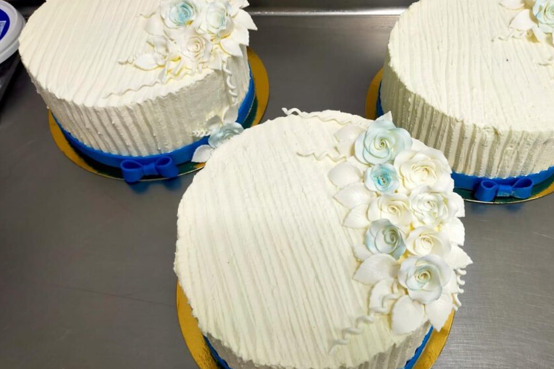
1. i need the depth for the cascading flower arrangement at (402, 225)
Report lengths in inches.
30.5 inches
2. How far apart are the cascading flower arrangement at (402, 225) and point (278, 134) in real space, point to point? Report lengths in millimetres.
163 millimetres
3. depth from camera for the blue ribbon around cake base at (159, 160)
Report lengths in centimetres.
93.2 centimetres
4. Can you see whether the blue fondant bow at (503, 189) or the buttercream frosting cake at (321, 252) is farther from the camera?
the blue fondant bow
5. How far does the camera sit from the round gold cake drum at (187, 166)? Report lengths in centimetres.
95.8 centimetres
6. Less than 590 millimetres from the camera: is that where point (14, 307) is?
nope
